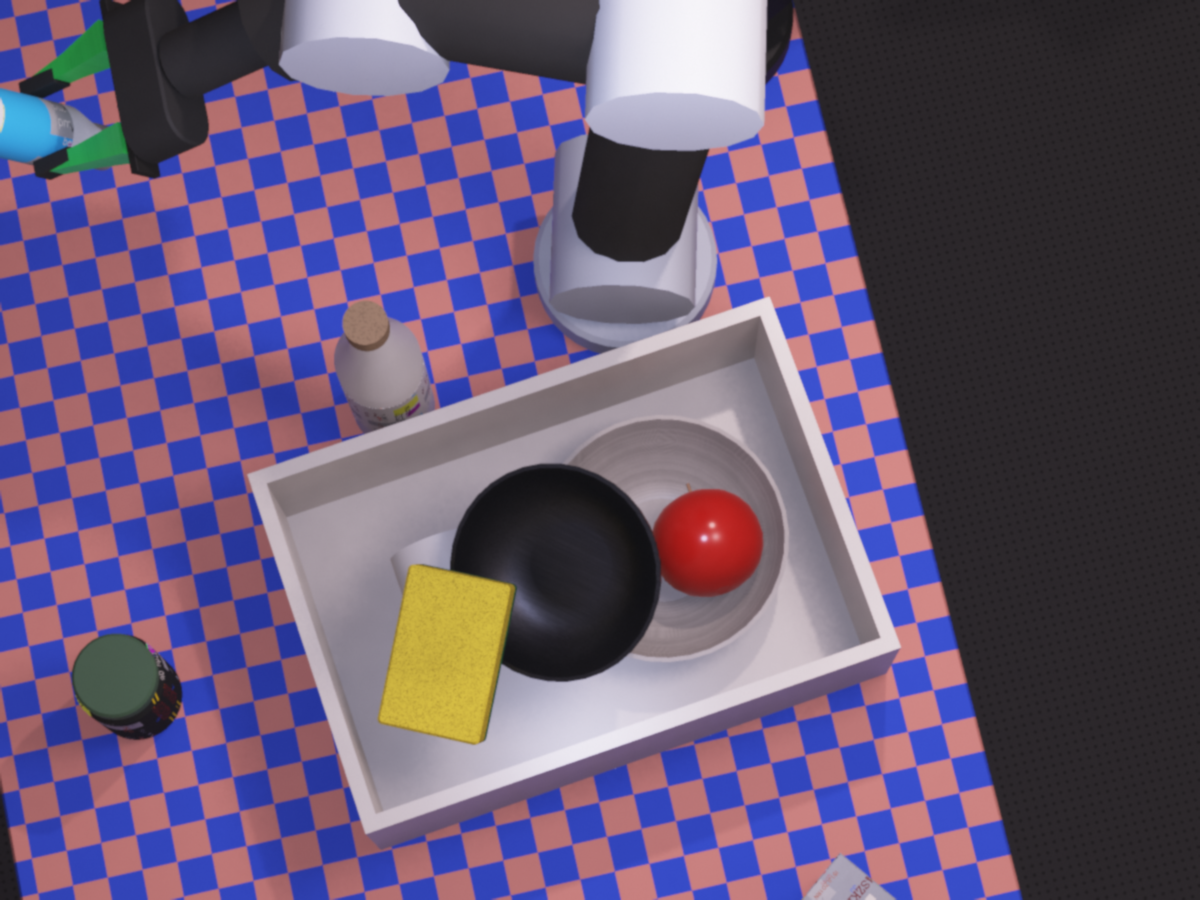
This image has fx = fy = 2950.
**Question:** Is the separation between point (559, 537) and the camera under 120 centimetres? Reply YES or NO.
**Answer:** NO.

**Question:** Measure the straight-line distance from the sponge at (447, 654) to the bottle at (40, 127). A rough figure will do. Write numbers in words.
**Answer:** Forty-four centimetres.

**Question:** depth check: point (964, 650) vs the bowl at (563, 568), which is farther
**Answer:** Point (964, 650).

